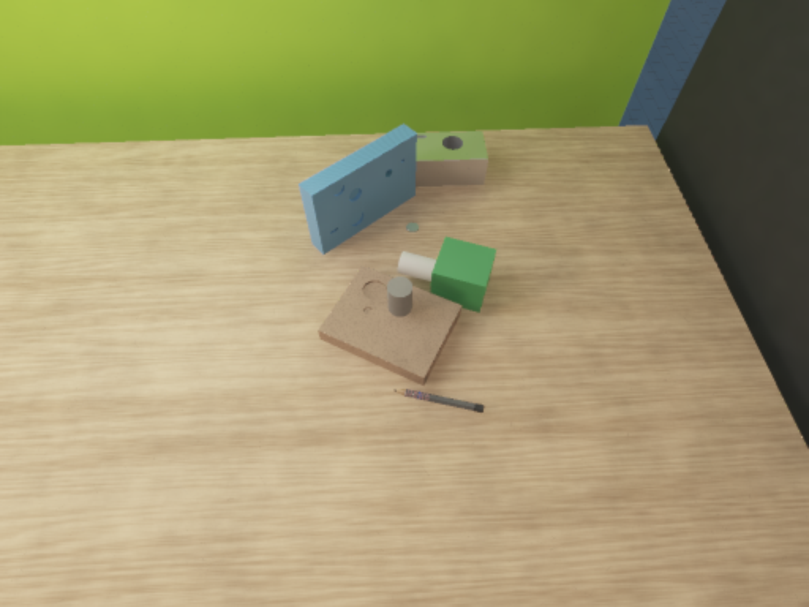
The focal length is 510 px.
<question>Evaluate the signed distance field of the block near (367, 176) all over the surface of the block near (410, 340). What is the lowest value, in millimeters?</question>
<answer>Approx. 67 mm</answer>
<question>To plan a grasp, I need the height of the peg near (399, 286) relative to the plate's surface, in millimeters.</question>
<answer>Approx. 45 mm</answer>
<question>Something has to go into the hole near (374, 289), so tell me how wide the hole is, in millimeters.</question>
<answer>Approx. 32 mm</answer>
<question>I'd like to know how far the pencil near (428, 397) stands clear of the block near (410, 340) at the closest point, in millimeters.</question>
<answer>Approx. 10 mm</answer>
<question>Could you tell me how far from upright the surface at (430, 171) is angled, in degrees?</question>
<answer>Approx. 0°</answer>
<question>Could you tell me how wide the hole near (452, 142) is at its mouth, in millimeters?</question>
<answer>Approx. 33 mm</answer>
